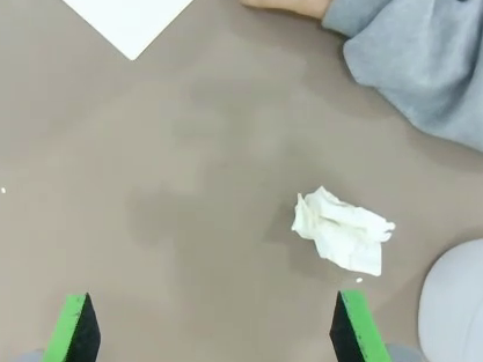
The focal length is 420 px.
Q1. How big is the paper at (x=348, y=233) along its longest side? Measure in cm. Return JSON.
A1. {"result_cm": 7.8}

Q2. How wide is the paper at (x=348, y=233) where the fingers would close on it? Measure in cm. Return JSON.
A2. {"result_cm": 4.6}

Q3. Depth to the paper at (x=348, y=233), please. Measure in cm. Return JSON.
A3. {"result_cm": 32.3}

